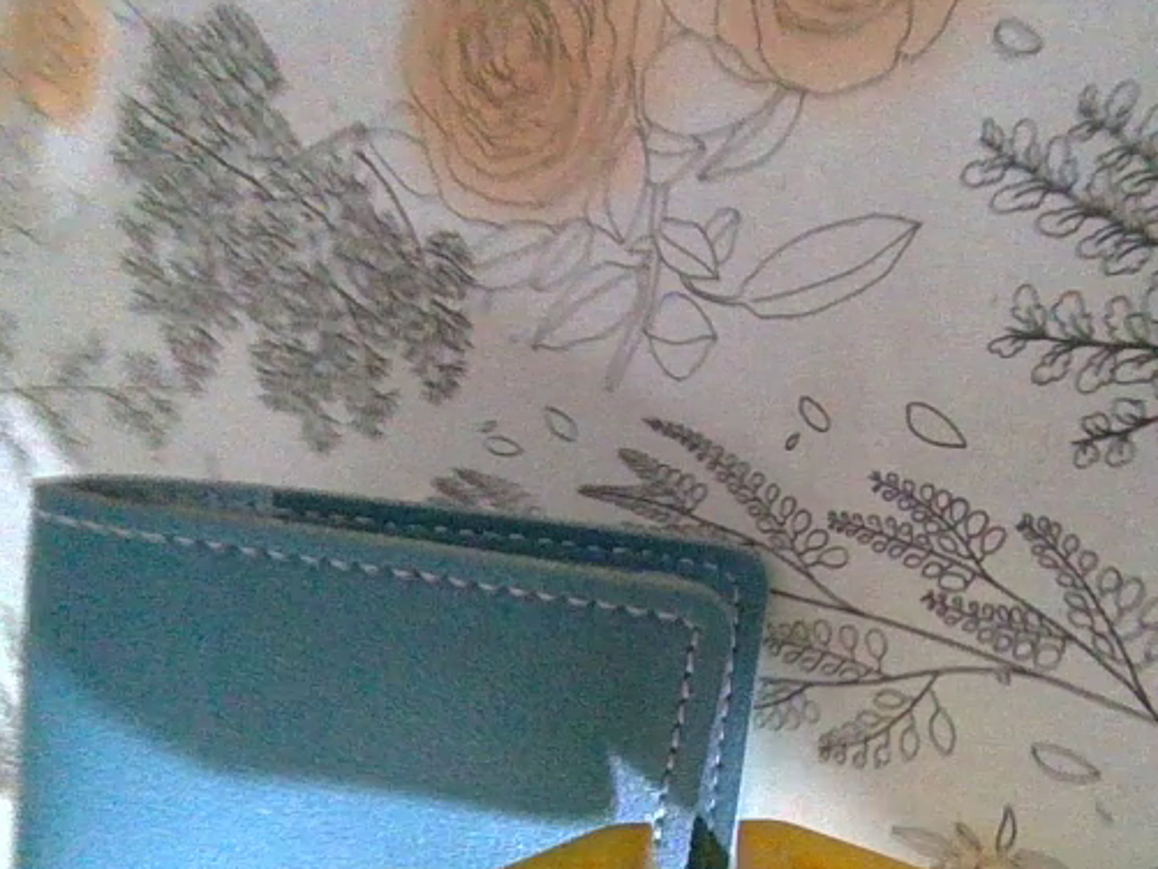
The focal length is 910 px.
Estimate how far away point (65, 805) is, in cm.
9.2
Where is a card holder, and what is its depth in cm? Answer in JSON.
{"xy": [317, 708], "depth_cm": 9.2}
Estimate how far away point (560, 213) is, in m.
0.111
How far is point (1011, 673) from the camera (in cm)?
9.3
